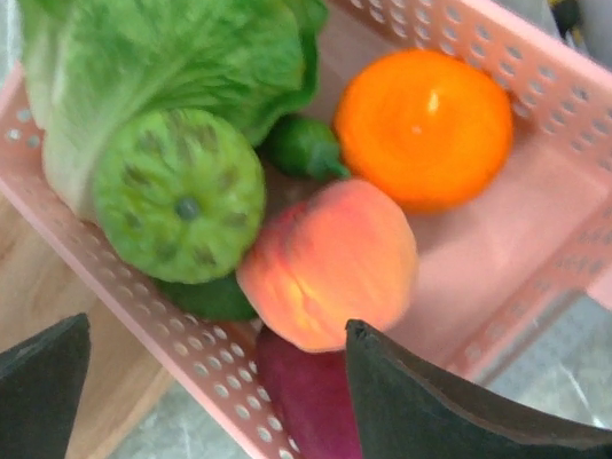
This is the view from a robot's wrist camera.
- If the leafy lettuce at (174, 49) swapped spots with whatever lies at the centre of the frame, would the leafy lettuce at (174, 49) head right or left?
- right
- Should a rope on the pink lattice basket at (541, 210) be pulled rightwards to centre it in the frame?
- no
